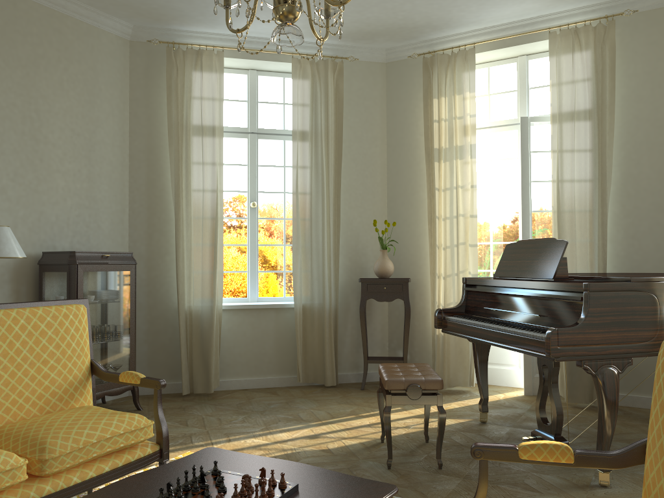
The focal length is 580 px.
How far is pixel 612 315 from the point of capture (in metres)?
3.23

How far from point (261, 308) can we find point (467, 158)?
8.47ft

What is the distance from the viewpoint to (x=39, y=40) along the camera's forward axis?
16.0 feet

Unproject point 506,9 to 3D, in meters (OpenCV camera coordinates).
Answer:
(1.60, -2.20, 5.28)

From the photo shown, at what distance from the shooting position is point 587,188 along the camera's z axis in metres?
5.15

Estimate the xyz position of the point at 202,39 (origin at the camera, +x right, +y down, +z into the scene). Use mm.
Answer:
(-1307, -2113, 5811)

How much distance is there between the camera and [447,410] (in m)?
4.95

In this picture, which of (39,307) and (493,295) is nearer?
(39,307)

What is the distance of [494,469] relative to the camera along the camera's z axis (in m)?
3.53

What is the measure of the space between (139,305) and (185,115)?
193cm

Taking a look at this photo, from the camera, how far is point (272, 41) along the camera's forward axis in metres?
2.27

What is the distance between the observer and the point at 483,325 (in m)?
3.96

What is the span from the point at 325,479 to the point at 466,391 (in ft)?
12.8

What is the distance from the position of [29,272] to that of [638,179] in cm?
528

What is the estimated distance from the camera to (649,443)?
5.16ft

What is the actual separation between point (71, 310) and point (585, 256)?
4228 mm

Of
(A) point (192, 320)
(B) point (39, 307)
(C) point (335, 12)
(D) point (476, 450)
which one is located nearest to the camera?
(D) point (476, 450)

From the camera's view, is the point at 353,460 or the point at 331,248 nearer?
the point at 353,460

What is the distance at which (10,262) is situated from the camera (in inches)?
182

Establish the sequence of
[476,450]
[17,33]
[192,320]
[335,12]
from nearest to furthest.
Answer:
1. [476,450]
2. [335,12]
3. [17,33]
4. [192,320]

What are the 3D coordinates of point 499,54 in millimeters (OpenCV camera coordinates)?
(1709, -1987, 5863)

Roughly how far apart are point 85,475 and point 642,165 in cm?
491

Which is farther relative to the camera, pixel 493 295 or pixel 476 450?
pixel 493 295
